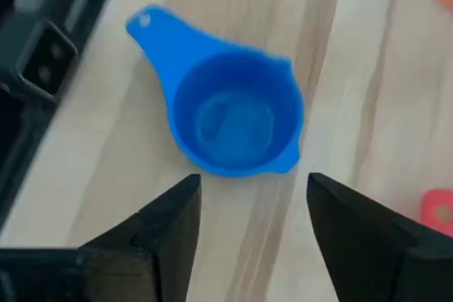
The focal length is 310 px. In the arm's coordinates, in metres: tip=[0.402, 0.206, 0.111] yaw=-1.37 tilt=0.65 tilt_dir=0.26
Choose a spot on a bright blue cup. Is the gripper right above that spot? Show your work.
Bright blue cup: at (236, 122)
Where the gripper would land: (246, 207)
Offset right in the picture ≈ -0.006 m
Offset up in the picture ≈ 0.060 m
Picture right, in the arm's axes = (cos(yaw), sin(yaw)) = (cos(-1.37), sin(-1.37)) = (0.199, -0.980)
Picture up, in the arm's axes = (-sin(yaw), cos(yaw)) = (0.980, 0.199)
Move = offset right × picture right + offset up × picture up = -0.006 × (0.199, -0.980) + 0.060 × (0.980, 0.199) = (0.058, 0.018) m
Goal = tip + move = (0.402, 0.206) + (0.058, 0.018) = (0.460, 0.224) m
Distance to move = √(0.058² + 0.018²) = 0.061 m
Lined up (within 0.02 m)? 0.061 ≥ 0.02, so no
